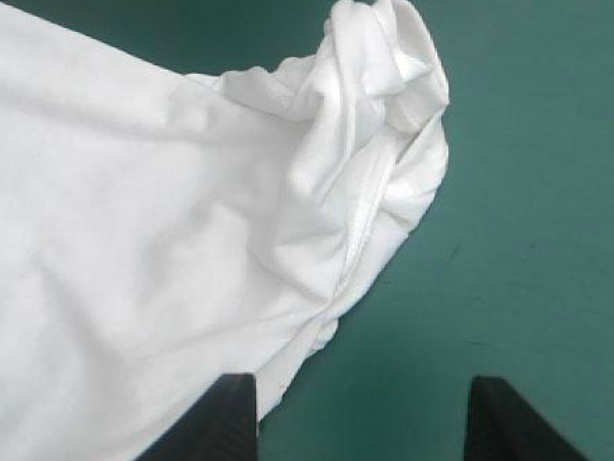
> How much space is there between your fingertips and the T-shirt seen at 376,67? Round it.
9 in.
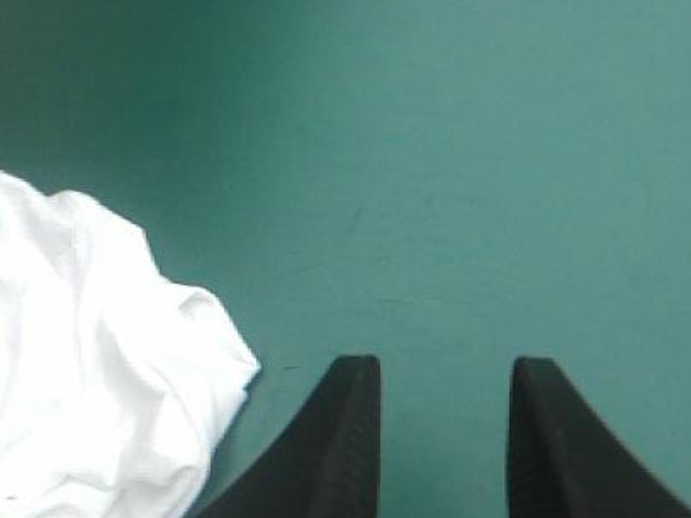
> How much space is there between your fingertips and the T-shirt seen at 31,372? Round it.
13 in.
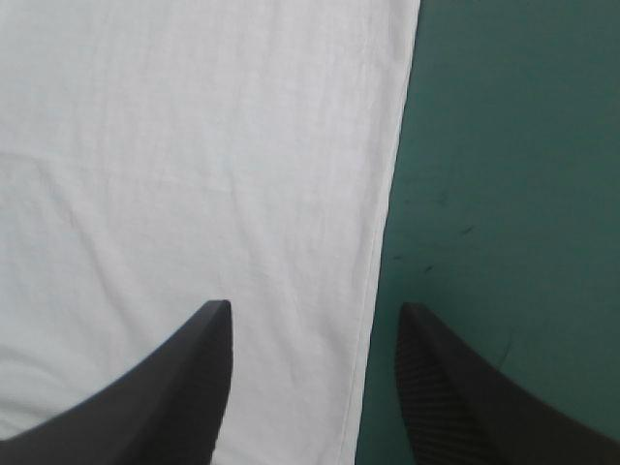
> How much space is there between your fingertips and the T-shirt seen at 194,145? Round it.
9 in.
